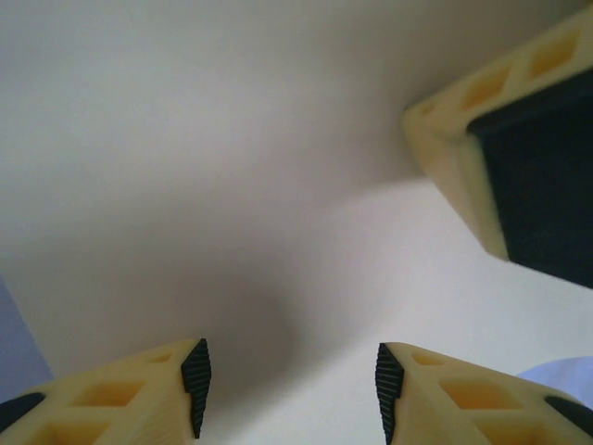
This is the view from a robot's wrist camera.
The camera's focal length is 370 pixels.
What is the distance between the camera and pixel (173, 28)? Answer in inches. About 3.6 inches.
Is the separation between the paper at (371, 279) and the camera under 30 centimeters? Yes.
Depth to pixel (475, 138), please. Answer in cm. About 6.1 centimeters.
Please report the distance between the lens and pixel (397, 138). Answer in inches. About 4.7 inches.
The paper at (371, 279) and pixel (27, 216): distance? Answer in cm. About 9.7 centimeters.
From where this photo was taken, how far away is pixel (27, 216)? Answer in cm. About 8.3 centimeters.
